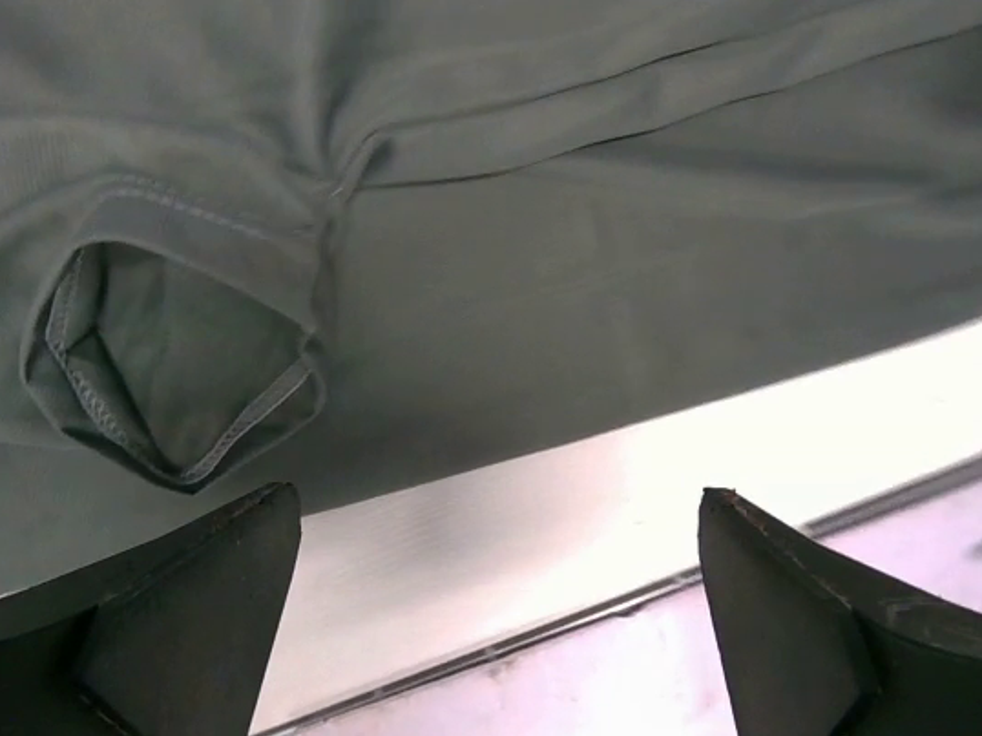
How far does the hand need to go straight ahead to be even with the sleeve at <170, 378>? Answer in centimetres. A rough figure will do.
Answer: approx. 8 centimetres
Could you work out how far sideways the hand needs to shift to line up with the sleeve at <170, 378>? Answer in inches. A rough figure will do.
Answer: 4 inches to the left
